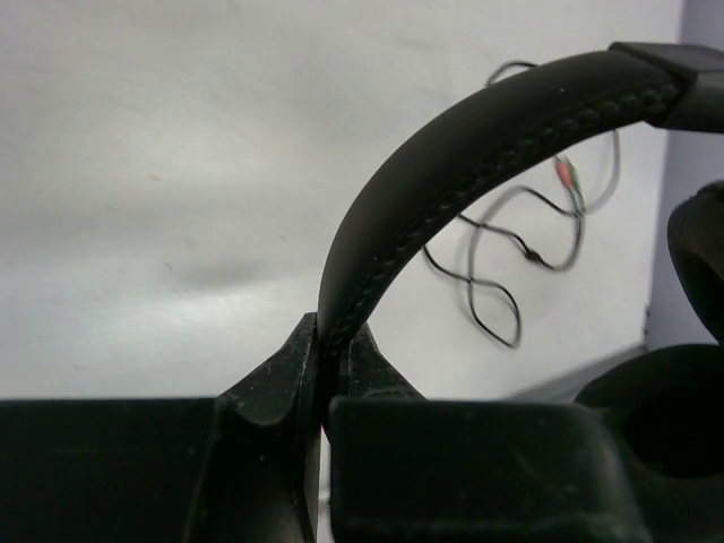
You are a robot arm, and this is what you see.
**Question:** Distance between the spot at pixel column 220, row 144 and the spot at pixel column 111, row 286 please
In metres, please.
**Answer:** 0.112 m.

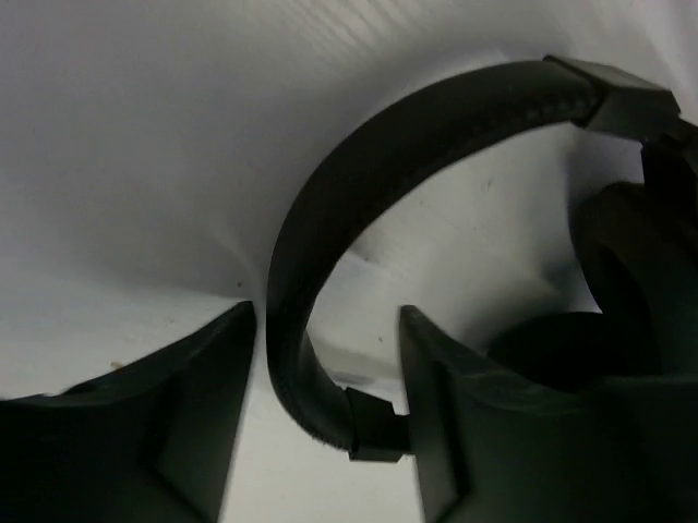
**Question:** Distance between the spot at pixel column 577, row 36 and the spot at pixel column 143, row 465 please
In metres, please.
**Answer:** 0.160 m.

